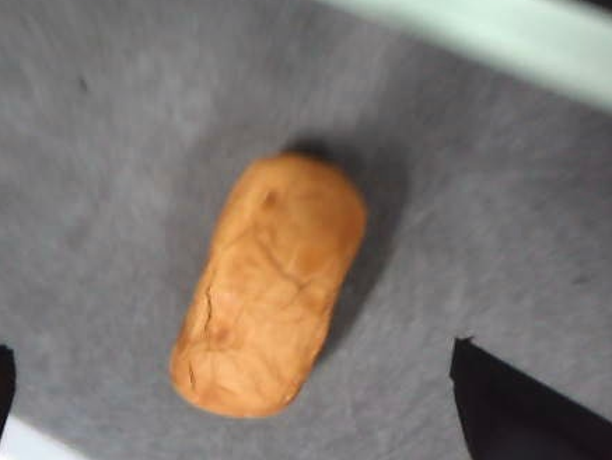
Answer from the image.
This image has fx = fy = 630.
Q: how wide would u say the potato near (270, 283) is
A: I'd estimate 43 millimeters.
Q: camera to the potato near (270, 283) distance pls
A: It's 196 millimeters away.
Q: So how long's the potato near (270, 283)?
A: I'd put the potato near (270, 283) at 91 millimeters.
